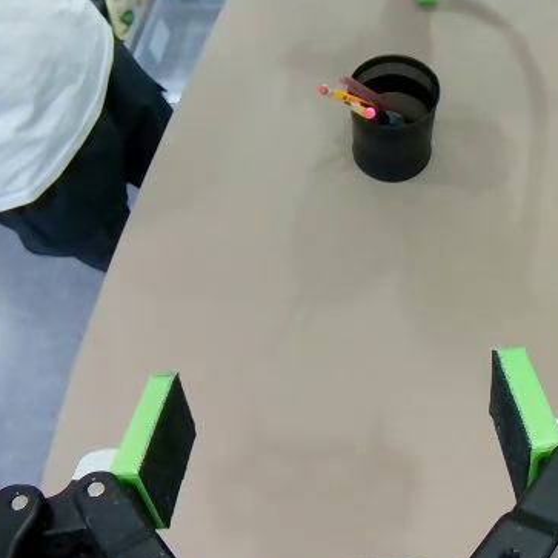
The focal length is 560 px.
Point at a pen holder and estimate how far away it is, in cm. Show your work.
Pixel: (392, 154)
Edge pixels: (393, 182), (397, 56)
Span in pixels = sqrt((397 - 393)**2 + (182 - 56)**2) = 126 px
Real span ~ 12.3 cm
Depth = focal length * real span / span in pixels = 560 * 12.3 / 126 = 54.7 cm
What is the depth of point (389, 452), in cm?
45.1
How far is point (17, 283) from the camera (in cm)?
158.3
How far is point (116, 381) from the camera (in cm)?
49.3
